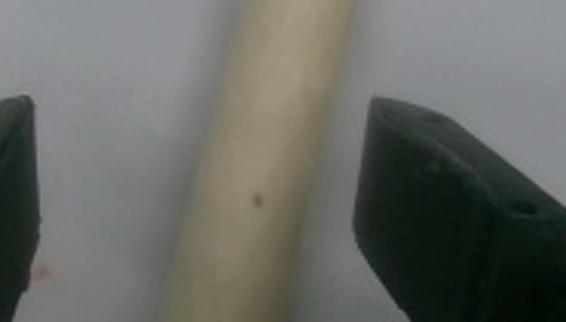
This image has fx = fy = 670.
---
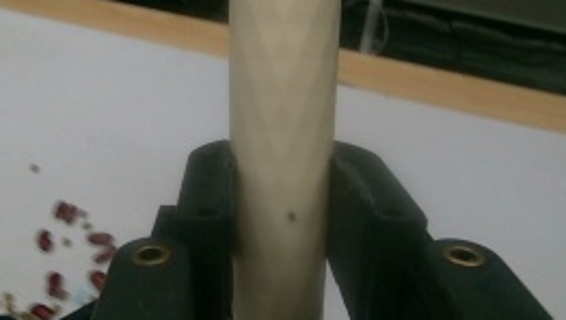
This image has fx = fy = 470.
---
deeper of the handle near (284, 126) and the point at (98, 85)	the point at (98, 85)
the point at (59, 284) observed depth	25.9 cm
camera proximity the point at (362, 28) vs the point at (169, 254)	the point at (169, 254)
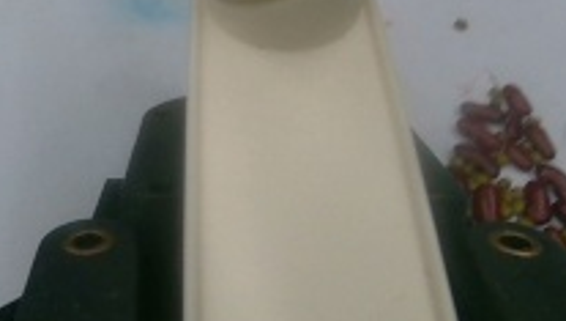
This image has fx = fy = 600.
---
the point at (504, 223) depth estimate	8.1 cm
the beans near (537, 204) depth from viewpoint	19.7 cm
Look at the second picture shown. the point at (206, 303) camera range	7.7 cm
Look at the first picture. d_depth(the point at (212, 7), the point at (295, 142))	2.2 cm
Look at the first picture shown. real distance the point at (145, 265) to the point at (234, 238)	2.2 cm
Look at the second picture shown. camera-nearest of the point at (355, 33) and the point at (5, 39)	the point at (5, 39)
